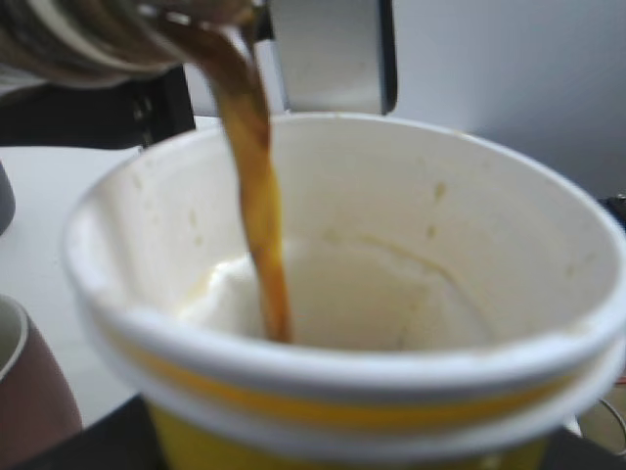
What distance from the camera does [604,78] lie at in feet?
1.885

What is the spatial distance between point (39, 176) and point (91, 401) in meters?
0.299

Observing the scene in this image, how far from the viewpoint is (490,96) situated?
0.612 m

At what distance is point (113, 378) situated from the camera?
0.886 ft

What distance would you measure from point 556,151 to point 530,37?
0.506ft

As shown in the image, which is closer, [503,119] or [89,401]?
[89,401]

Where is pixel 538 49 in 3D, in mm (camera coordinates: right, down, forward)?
(265, -199, 571)

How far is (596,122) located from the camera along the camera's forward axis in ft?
1.987

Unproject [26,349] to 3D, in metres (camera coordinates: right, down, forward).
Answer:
(-0.104, 0.047, 0.177)

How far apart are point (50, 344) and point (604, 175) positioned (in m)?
0.658

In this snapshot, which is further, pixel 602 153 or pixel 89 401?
pixel 602 153

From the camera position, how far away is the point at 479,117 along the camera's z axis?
629mm

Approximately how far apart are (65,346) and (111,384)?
48mm

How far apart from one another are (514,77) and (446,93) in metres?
0.080

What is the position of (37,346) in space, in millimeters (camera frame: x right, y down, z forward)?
(-104, 48, 184)

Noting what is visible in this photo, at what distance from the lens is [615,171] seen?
0.635 meters

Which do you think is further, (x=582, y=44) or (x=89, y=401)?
(x=582, y=44)

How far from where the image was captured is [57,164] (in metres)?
0.500

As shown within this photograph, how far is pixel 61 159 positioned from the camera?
0.511 metres

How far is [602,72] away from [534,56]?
8.1 cm

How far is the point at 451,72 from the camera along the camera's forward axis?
0.604 metres
